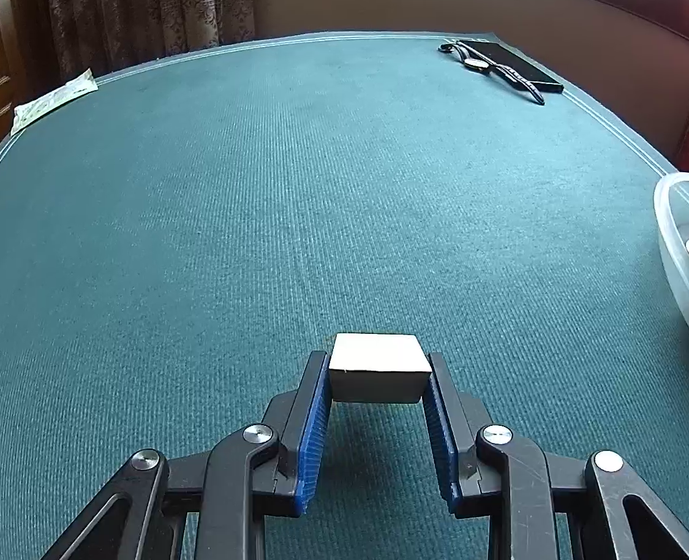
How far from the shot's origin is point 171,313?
167mm

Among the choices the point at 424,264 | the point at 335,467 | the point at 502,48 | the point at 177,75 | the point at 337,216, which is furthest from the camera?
the point at 502,48

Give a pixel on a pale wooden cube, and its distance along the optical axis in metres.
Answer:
(380, 367), 0.106 metres

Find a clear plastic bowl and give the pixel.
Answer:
(680, 290)

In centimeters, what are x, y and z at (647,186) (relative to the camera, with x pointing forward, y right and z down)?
(23.6, 25.7, -7.7)

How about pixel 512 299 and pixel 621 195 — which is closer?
pixel 512 299

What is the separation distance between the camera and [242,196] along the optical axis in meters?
0.22

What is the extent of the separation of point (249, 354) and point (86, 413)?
84mm

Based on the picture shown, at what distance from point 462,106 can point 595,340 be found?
0.24 meters

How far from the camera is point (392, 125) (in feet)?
0.91

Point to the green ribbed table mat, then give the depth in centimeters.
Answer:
(264, 229), 20.2 centimeters

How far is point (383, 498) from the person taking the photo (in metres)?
0.12

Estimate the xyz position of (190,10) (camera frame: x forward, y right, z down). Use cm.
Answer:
(65.3, -37.4, -61.4)

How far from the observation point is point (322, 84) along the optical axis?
331 mm

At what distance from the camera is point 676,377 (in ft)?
0.43

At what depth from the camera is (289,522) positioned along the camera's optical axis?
11.1 centimetres

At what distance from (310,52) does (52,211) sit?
0.34m

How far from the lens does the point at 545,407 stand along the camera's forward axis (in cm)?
13.4

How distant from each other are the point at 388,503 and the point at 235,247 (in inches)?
5.63

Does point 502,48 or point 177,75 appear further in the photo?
point 502,48
